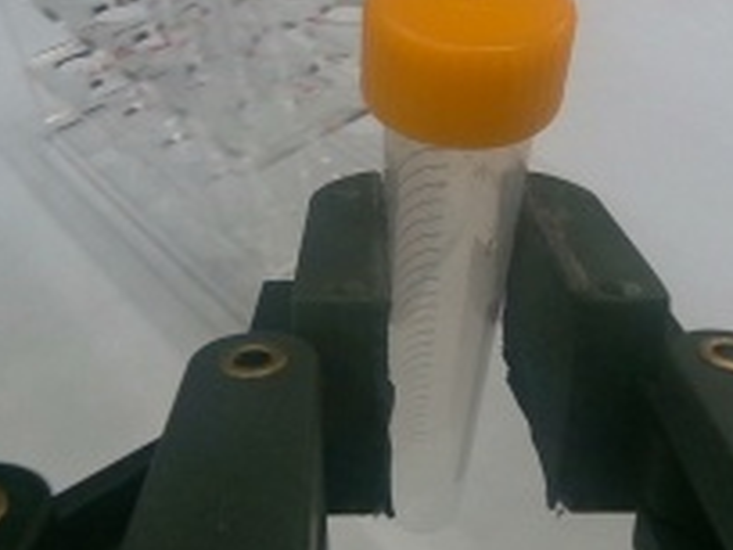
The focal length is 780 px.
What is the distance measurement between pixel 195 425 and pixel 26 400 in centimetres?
17.4

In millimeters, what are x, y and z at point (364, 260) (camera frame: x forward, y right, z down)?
(80, 0, -2)

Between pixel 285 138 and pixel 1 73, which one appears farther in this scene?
pixel 1 73

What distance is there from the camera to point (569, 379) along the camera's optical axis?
0.076 metres

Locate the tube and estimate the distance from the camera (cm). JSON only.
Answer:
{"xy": [447, 264], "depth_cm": 8.3}

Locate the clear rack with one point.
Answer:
(170,88)

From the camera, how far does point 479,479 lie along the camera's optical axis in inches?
7.72

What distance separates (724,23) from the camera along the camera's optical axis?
35.0cm

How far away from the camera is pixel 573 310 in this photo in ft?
0.243

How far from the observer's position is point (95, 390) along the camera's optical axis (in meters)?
0.220

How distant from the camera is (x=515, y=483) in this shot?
195 millimetres

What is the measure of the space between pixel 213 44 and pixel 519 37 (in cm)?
16.7

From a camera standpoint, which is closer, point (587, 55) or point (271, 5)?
point (271, 5)

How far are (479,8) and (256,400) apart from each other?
0.038 m

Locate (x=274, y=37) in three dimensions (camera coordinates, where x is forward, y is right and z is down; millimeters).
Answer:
(216, -25, -66)

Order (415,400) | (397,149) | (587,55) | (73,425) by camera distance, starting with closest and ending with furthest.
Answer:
(397,149) → (415,400) → (73,425) → (587,55)

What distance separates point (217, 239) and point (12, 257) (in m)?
0.073

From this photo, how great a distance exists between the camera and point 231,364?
73 millimetres

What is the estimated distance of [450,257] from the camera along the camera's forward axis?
82 millimetres
